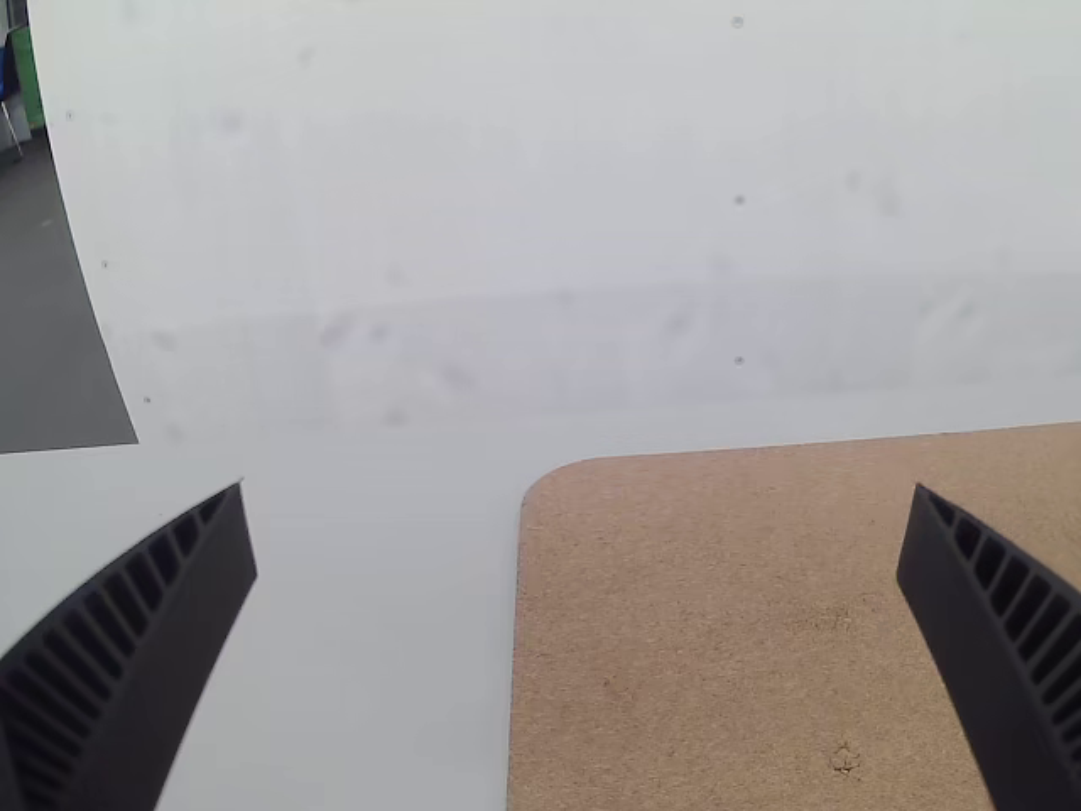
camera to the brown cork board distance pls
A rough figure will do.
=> 360 mm
